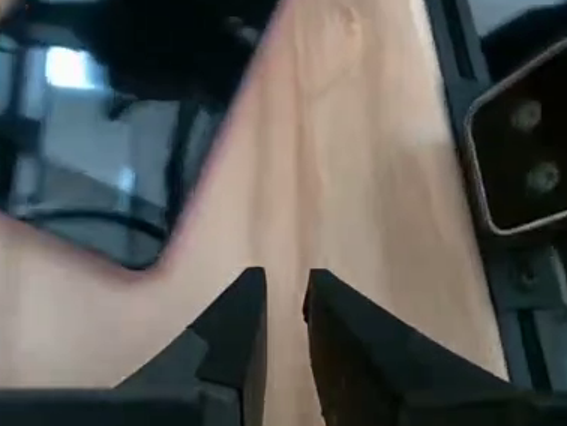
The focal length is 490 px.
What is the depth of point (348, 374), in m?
0.076
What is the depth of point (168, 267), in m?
0.127
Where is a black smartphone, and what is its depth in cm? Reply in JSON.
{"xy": [66, 132], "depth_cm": 13.1}
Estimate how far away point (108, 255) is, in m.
0.124
